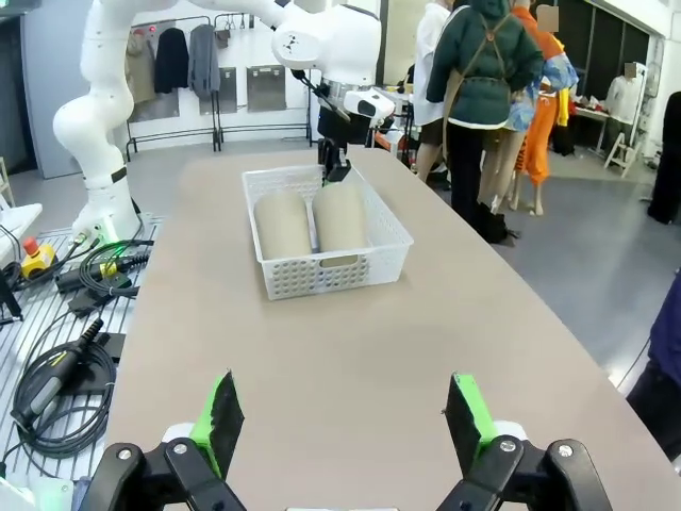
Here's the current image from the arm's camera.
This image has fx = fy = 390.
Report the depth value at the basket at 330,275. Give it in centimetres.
~51.0 centimetres
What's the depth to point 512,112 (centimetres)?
~194.5 centimetres
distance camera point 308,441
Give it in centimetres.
~34.6 centimetres
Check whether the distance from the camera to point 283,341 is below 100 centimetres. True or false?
true
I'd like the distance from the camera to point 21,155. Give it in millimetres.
~3402 millimetres
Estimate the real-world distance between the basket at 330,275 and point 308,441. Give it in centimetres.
~22.8 centimetres
